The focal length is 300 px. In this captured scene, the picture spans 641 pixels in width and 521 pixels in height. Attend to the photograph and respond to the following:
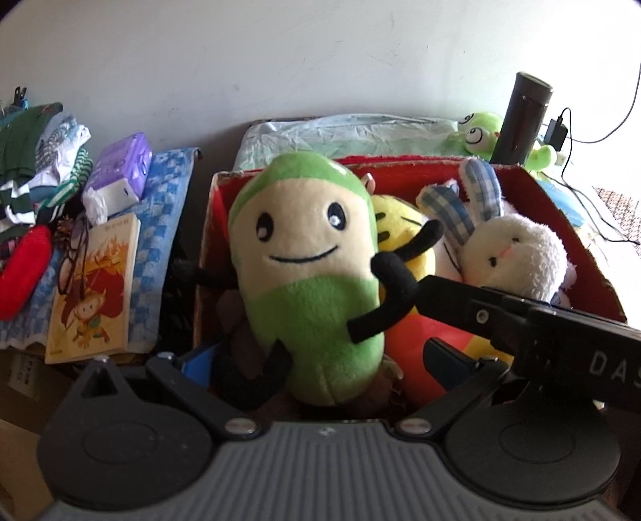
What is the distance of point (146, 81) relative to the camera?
420 millimetres

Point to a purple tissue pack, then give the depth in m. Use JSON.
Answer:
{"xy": [119, 172], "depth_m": 0.344}

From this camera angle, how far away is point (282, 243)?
121mm

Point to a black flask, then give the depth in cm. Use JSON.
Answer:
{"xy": [521, 116], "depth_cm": 31.7}

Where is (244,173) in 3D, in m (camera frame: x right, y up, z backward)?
(-0.062, 0.068, -0.205)

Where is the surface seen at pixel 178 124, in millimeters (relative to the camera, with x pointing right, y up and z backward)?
(-316, 298, -513)

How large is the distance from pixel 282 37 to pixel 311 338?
1.756 feet

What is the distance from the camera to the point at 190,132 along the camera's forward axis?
53.4cm

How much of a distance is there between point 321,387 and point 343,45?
55.7 cm

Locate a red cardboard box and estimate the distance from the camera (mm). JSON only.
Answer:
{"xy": [577, 240], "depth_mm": 185}

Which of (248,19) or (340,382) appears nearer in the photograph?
(340,382)

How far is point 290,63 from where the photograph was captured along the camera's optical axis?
45.5cm

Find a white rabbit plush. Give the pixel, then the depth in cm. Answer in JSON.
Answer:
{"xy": [517, 256], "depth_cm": 15.6}

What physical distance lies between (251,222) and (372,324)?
6.8 centimetres

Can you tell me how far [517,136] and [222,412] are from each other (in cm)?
46.5

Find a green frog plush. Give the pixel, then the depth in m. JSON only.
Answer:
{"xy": [480, 134], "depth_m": 0.424}

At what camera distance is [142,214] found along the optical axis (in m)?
0.370

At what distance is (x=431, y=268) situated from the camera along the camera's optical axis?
0.504 ft

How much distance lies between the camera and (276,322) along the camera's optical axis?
11.8cm

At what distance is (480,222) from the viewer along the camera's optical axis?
0.631 feet

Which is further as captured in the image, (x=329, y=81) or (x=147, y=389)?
(x=329, y=81)

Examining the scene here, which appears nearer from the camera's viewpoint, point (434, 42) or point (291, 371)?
point (291, 371)

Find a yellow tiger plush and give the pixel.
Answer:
(405, 237)
